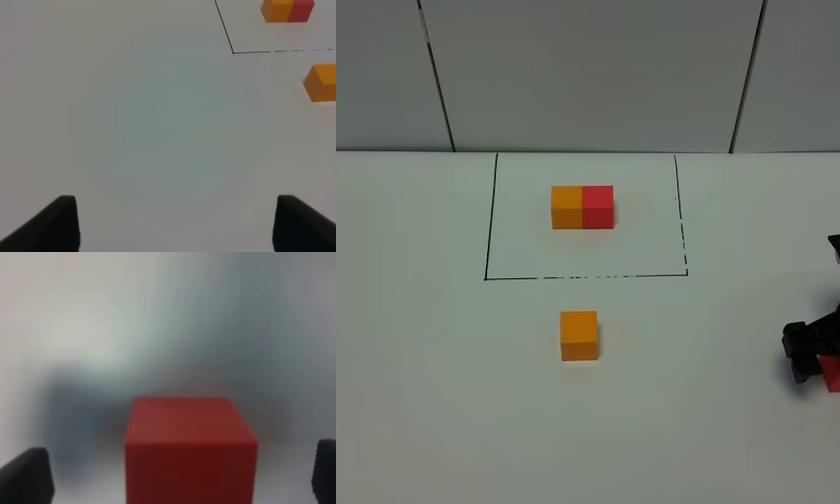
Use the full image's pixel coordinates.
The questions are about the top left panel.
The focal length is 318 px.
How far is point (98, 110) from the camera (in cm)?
43.9
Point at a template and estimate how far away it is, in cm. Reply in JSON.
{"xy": [252, 31], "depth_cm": 55.4}
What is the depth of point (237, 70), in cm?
49.3
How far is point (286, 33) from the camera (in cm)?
55.3
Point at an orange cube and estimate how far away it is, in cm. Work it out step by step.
Location: (321, 82)
Edges: (319, 64), (319, 101)
Apparent size = 101 − 64 = 37 px
True size ≈ 5.2 cm
Depth = focal length × true size ÷ apparent size = 318 × 5.2 ÷ 37 = 44.7 cm
